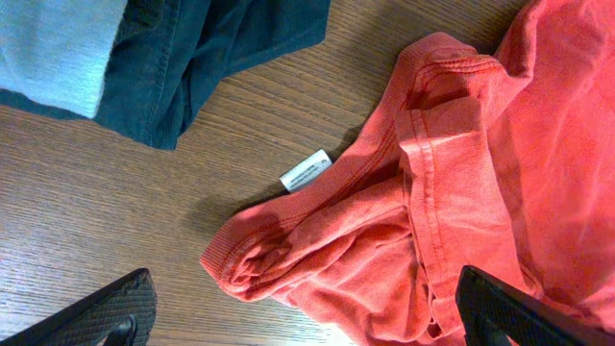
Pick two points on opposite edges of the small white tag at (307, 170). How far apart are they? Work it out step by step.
Physical size ≈ 3.4 cm
Edge pixels: (284, 187), (328, 156)
Size in pixels = √((328 - 284)² + (187 - 156)²) = 54 px
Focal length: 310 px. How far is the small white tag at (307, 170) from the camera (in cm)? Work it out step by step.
Depth = focal length × physical size / size in pixels = 310 × 3.4 / 54 = 19.5 cm
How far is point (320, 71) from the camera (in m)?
0.185
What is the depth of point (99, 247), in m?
0.187
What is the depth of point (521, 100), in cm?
21.1
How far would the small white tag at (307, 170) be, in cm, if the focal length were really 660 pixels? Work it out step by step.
Depth = focal length × physical size / size in pixels = 660 × 3.4 / 54 = 41.6 cm
